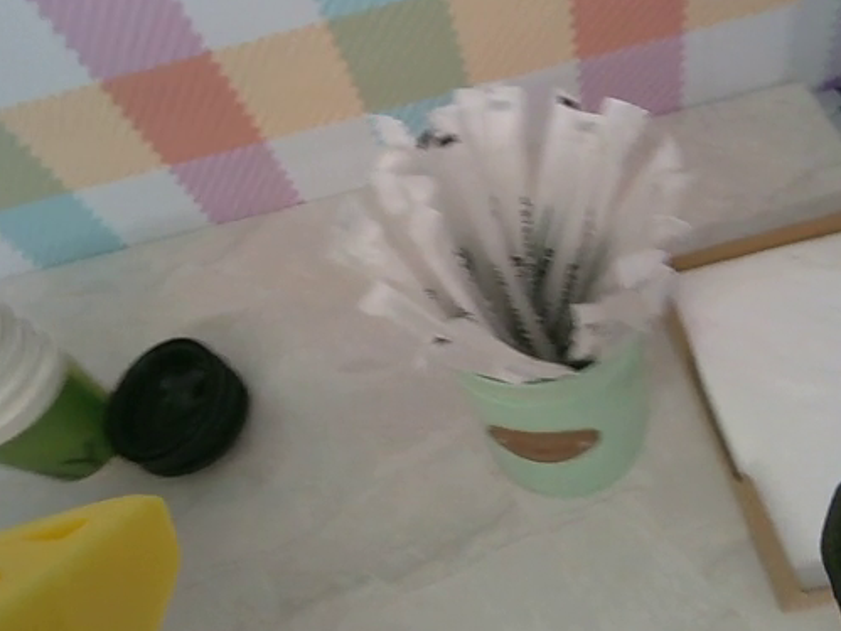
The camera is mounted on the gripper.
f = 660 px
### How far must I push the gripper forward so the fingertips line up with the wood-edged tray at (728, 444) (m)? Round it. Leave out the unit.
0.22

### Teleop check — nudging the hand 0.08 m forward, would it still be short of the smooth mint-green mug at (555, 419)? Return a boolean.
true

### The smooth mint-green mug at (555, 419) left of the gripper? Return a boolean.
false

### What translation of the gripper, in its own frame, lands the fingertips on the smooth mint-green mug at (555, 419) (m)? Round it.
0.03 right; 0.13 down; 0.18 forward

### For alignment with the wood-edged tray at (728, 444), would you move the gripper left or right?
right

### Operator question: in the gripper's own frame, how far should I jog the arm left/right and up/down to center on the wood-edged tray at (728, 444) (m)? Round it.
0.13 right; 0.18 down

